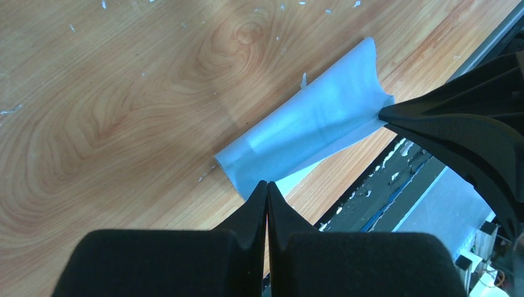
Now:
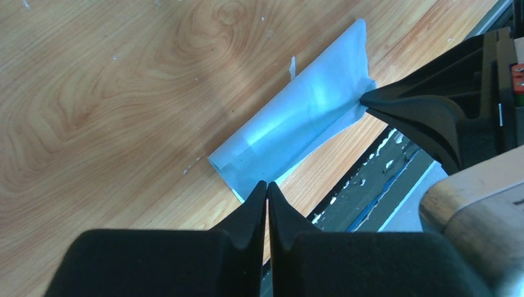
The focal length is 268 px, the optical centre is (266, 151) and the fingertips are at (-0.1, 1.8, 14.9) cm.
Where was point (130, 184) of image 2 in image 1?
[149, 189]
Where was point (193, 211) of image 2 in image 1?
[206, 217]
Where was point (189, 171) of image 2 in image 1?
[204, 178]
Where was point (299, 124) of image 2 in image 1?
[305, 133]
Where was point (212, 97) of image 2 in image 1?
[228, 110]
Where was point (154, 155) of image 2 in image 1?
[173, 163]
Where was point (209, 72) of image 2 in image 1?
[227, 87]
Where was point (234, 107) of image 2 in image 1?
[248, 119]
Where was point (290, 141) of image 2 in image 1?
[295, 148]
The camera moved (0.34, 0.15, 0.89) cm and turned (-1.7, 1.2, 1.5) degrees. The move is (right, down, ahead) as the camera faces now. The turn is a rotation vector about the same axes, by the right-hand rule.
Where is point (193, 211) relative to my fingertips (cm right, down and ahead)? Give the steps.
Match in image 1: (206, 217)
Lens distortion: small
Without the rotation = (206, 217) rotated by (1.7, -1.2, -1.5) degrees = (202, 211)
Parallax in x = 202 - 193 = 9 px, too small to triangulate
Depth by eye: about 15.9 cm
Right of the camera = (x - centre x) * depth / focal length = (193 - 266) * 15.9 / 268 = -4.3 cm
Down from the camera = (y - centre y) * depth / focal length = (211 - 151) * 15.9 / 268 = 3.6 cm
From the fingertips = (right, down, depth) - fingertips = (-4.3, 3.6, 15.9) - (-0.1, 1.8, 14.9) = (-4.2, 1.8, 1.0) cm
Would closing now pinch that exact spot? no
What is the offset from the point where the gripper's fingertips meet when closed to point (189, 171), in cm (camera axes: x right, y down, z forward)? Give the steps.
Match in image 1: (204, 178)
Lens distortion: small
Without the rotation = (204, 178) rotated by (1.7, -1.2, -1.5) degrees = (199, 172)
Parallax in x = 199 - 189 = 10 px
Pixels from centre = 199 - 266 = -67 px
Depth = (focal length * move right - pixels from centre * move ahead) / parallax = (268 * 0.34 - (-67) * 0.89) / 10 = (91.12 - (-59.63)) / 10 = 150.75 / 10 = 15.1 cm
Right of the camera = (x - centre x) * depth / focal length = (189 - 266) * 15.1 / 268 = -4.3 cm
Down from the camera = (y - centre y) * depth / focal length = (171 - 151) * 15.1 / 268 = 1.1 cm
From the fingertips = (right, down, depth) - fingertips = (-4.3, 1.1, 15.1) - (-0.1, 1.8, 14.9) = (-4.2, -0.7, 0.2) cm
Would closing now pinch that exact spot? maybe
